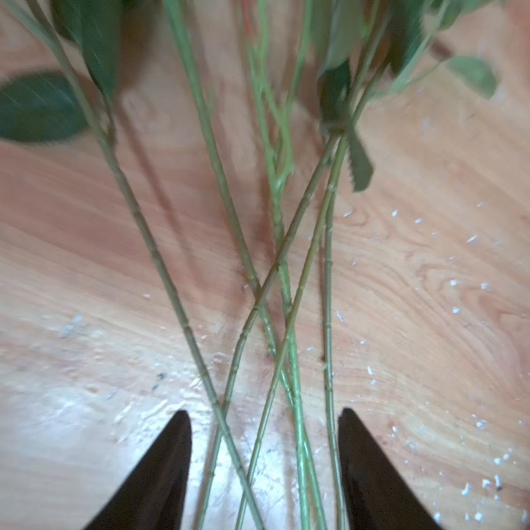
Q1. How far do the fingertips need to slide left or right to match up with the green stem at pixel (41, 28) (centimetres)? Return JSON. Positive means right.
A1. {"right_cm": -10.0}

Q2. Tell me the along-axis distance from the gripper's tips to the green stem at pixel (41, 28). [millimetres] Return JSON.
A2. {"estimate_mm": 102}

